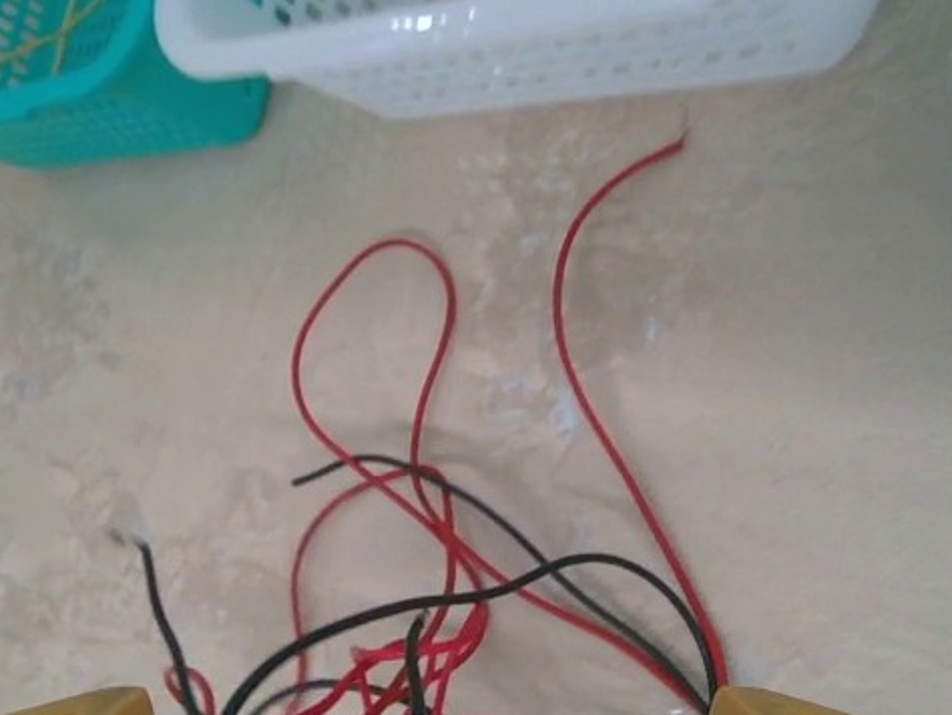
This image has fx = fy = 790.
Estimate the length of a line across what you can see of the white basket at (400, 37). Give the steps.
Actual size ≈ 23.7 cm
Edge pixels: (159, 39), (858, 39)
Apparent size = 858 − 159 = 699 px
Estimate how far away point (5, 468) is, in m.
0.456
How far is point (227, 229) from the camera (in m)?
0.403
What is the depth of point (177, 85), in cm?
34.0
